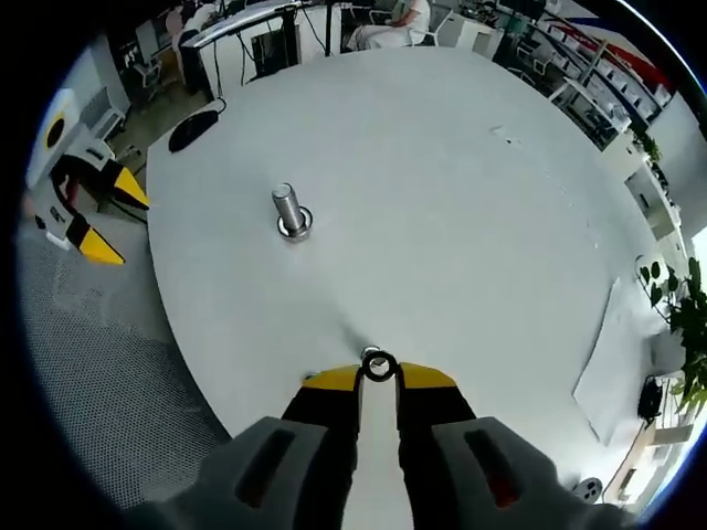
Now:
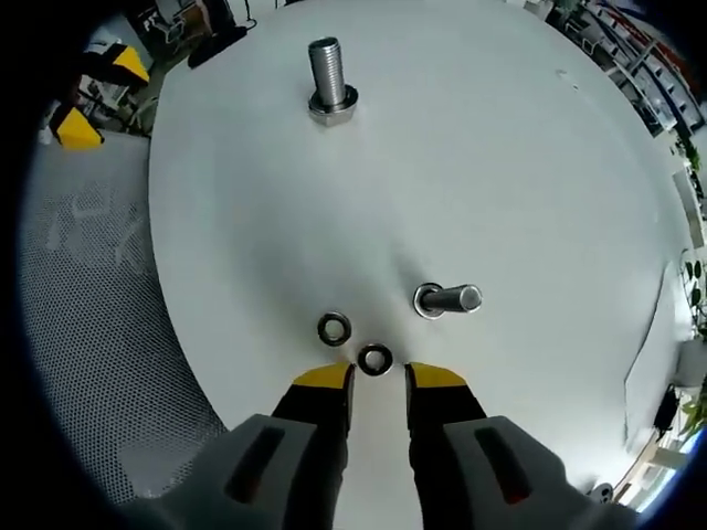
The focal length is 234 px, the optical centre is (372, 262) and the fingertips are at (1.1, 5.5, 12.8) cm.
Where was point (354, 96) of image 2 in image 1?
[310, 218]
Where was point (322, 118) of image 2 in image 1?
[288, 238]
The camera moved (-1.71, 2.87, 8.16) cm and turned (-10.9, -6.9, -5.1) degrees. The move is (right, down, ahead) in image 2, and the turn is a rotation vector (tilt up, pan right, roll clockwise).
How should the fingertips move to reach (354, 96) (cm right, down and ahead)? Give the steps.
Same point in image 1: (310, 218)
Lens distortion: too large to triangulate
Estimated depth ~ 13.6 cm
Right of the camera ~ -1.3 cm
Down from the camera ~ -11.9 cm
From the fingertips = (right, down, depth) - fingertips = (-1.3, -11.9, 13.6) - (1.1, 5.5, 12.8) = (-2.4, -17.4, 0.8) cm
Would closing now pinch that exact spot? no
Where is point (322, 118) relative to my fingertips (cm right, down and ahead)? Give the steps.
Same point in image 1: (288, 238)
Lens distortion: too large to triangulate
Estimated depth ~ 14.3 cm
Right of the camera ~ -3.6 cm
Down from the camera ~ -10.4 cm
From the fingertips = (right, down, depth) - fingertips = (-3.6, -10.4, 14.3) - (1.1, 5.5, 12.8) = (-4.7, -15.9, 1.5) cm
Would closing now pinch that exact spot? no
